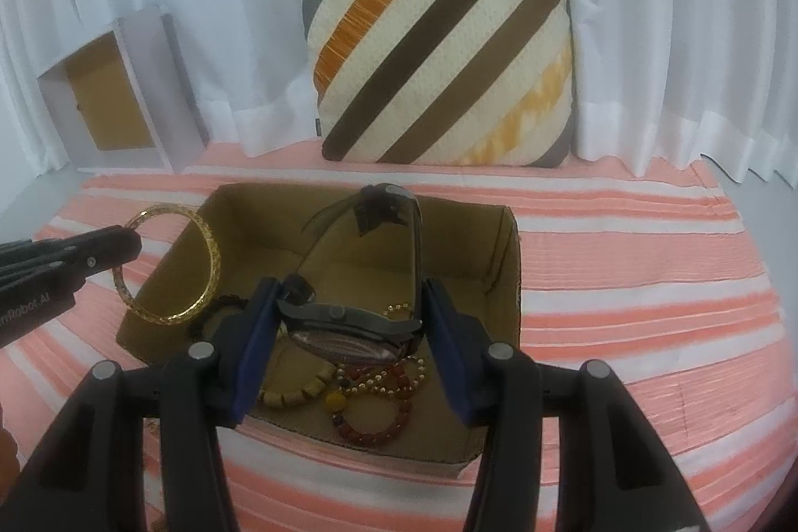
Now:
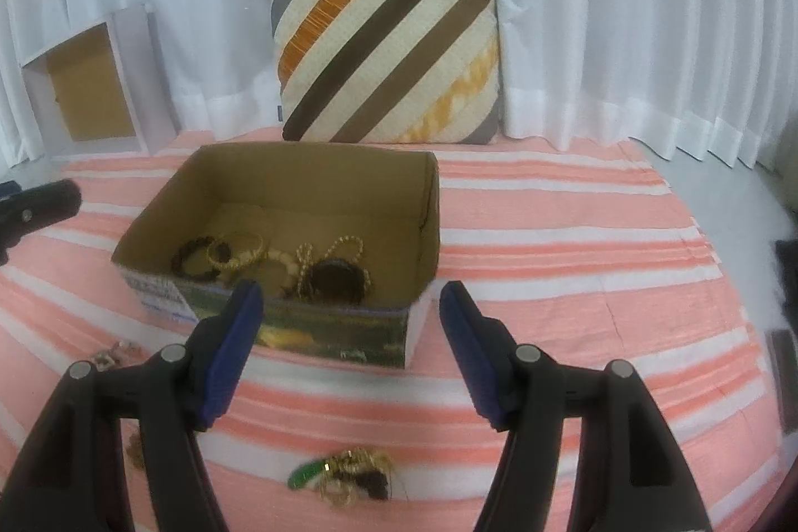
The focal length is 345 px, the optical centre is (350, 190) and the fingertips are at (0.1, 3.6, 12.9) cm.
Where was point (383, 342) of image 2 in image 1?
[433, 453]
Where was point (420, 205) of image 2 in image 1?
[489, 264]
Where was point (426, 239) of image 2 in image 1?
[496, 309]
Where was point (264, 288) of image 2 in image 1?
[295, 377]
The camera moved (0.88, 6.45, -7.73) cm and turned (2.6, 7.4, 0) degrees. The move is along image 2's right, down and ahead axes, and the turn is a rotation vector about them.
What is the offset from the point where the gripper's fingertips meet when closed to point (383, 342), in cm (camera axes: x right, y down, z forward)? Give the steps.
In image 1: (433, 453)
Lens distortion: too large to triangulate
Estimated depth: about 22.4 cm
Right of the camera: about 2.3 cm
Down from the camera: about 10.6 cm
Offset = (right, down, depth) - fingertips = (2.3, 10.6, 22.4) - (0.1, 3.6, 12.9) = (2.2, 7.0, 9.5) cm
Between the fingers? no
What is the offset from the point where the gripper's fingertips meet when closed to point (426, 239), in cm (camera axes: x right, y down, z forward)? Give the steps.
In image 1: (496, 309)
Lens distortion: too large to triangulate
Estimated depth: about 31.2 cm
Right of the camera: about 7.1 cm
Down from the camera: about 4.5 cm
Offset = (right, down, depth) - fingertips = (7.1, 4.5, 31.2) - (0.1, 3.6, 12.9) = (7.0, 0.9, 18.3) cm
Between the fingers? no
